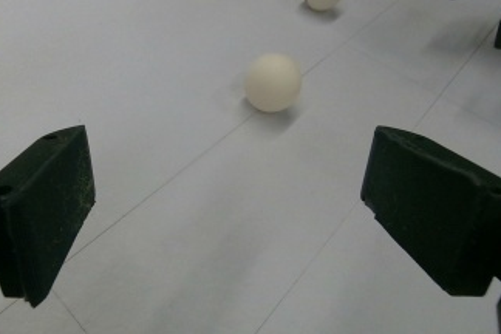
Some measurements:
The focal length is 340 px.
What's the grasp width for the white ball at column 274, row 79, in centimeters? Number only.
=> 3.7
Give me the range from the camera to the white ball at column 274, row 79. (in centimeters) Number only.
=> 21.8
